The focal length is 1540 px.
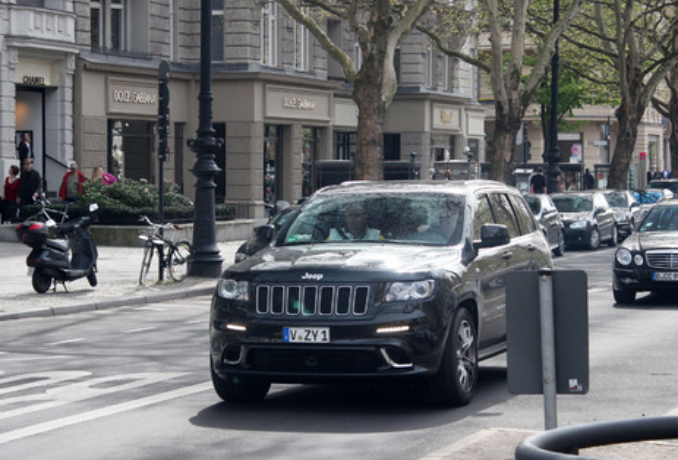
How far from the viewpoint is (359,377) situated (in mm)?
10558

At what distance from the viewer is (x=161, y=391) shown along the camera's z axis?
12.0 metres

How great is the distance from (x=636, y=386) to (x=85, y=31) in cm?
3094

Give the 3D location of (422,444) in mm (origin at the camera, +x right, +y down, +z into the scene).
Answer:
(518, 1331, 9511)

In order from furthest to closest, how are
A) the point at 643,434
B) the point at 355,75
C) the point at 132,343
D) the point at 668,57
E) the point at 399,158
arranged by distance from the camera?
the point at 399,158
the point at 668,57
the point at 355,75
the point at 132,343
the point at 643,434

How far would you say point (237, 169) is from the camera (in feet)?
152

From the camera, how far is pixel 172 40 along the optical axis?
149ft

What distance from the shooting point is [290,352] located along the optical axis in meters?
10.6

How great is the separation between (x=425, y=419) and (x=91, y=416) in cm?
232

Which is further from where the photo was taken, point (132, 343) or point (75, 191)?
point (75, 191)

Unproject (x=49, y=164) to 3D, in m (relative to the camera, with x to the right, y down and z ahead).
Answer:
(-7.59, -1.71, 40.31)

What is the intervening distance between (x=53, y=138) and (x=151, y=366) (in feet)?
90.5

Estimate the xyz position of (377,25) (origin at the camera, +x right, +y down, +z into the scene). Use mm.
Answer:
(734, -3939, 29749)

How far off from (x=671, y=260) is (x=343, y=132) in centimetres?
3550

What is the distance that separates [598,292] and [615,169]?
94.6ft

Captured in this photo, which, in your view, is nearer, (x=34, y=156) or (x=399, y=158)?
(x=34, y=156)

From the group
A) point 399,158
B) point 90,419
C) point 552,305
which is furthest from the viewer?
point 399,158

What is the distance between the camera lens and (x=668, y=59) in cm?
4802

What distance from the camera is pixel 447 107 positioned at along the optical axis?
6071 cm

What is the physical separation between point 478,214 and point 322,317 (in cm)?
229

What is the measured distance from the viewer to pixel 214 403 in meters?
11.4

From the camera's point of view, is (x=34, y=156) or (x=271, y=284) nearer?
(x=271, y=284)

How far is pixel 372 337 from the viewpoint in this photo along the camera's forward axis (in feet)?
34.6
